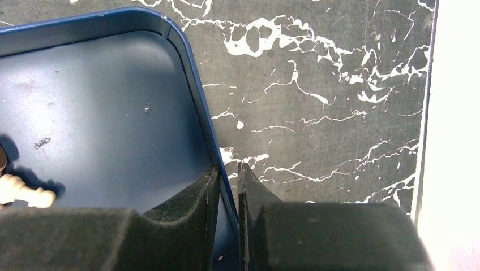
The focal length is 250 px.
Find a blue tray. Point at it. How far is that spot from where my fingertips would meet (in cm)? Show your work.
Where the fingertips would meet: pixel (227, 167), depth ≈ 14.9 cm
Blue tray: pixel (107, 132), depth ≈ 15.3 cm
Ahead = object depth - fingertip depth = 15.3 - 14.9 = 0.4 cm
Right of the fingertips ≈ -7.6 cm
Down from the fingertips ≈ -2.1 cm
Straight-line distance = sqrt(ahead^2 + right^2 + down^2) = sqrt(0.4^2 + (-7.6)^2 + (-2.1)^2) = 7.9 cm
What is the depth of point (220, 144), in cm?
18.4
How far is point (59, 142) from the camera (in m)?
0.15
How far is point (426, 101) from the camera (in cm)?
24.5
